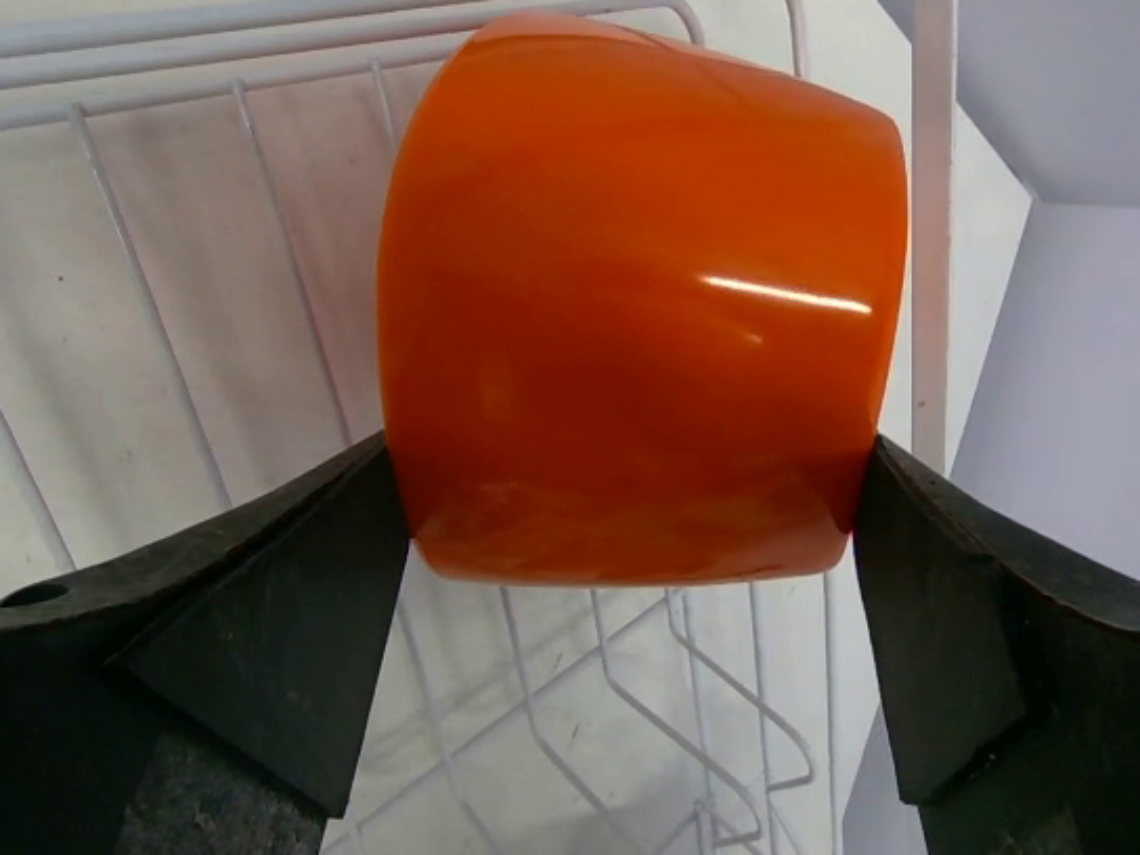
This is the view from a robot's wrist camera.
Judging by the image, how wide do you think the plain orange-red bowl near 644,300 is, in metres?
Around 0.078 m, I'd say.
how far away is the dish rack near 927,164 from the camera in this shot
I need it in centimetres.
Around 19.3 cm.
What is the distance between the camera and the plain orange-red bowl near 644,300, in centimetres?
Roughly 11.9 cm.
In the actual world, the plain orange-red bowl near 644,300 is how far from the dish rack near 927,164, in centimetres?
I get 10.5 cm.
